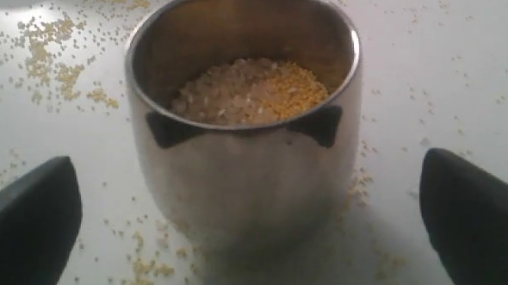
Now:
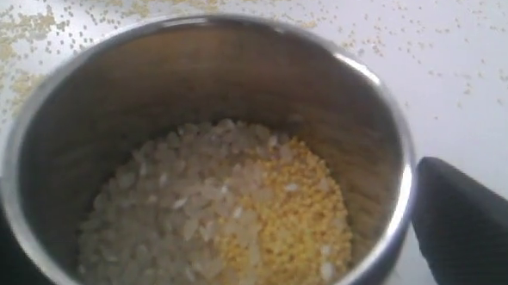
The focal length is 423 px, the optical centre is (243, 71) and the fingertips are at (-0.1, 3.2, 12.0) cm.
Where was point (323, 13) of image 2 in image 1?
out of view
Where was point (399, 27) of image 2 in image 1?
out of view
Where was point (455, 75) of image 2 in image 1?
[404, 10]
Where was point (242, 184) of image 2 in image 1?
[260, 94]
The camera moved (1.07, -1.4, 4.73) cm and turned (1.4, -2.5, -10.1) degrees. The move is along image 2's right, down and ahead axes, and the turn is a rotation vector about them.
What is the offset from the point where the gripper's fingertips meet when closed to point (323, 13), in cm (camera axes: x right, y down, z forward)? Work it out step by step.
Same point in image 1: out of view, so can't triangulate
Depth by eye: about 24.5 cm
Right of the camera = (x - centre x) * depth / focal length = (323 - 243) * 24.5 / 423 = 4.6 cm
Down from the camera = (y - centre y) * depth / focal length = (13 - 71) * 24.5 / 423 = -3.4 cm
Offset = (right, down, depth) - fingertips = (4.6, -3.4, 24.5) - (-0.1, 3.2, 12.0) = (4.7, -6.6, 12.5) cm
Would the fingertips close on that exact spot? no
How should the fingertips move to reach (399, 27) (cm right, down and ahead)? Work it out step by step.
Same point in image 1: out of view, so can't triangulate
Depth by eye: about 24.0 cm
Right of the camera = (x - centre x) * depth / focal length = (399 - 243) * 24.0 / 423 = 8.9 cm
Down from the camera = (y - centre y) * depth / focal length = (27 - 71) * 24.0 / 423 = -2.5 cm
Offset = (right, down, depth) - fingertips = (8.9, -2.5, 24.0) - (-0.1, 3.2, 12.0) = (9.0, -5.7, 12.0) cm
Would the fingertips close on that exact spot? no
